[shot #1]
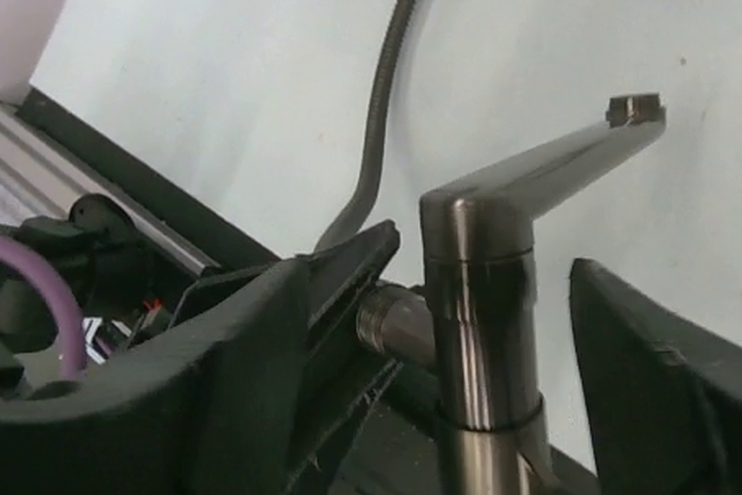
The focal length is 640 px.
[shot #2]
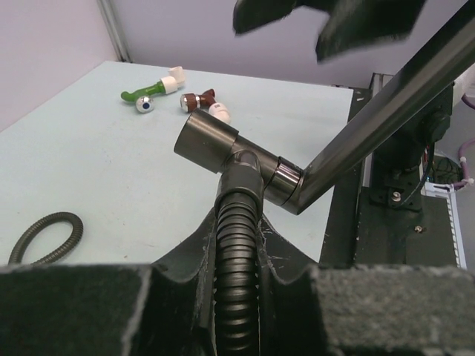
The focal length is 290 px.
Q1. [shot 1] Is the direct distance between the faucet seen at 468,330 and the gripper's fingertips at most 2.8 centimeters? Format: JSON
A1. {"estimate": true}

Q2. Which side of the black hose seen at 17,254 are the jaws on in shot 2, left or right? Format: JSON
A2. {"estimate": "right"}

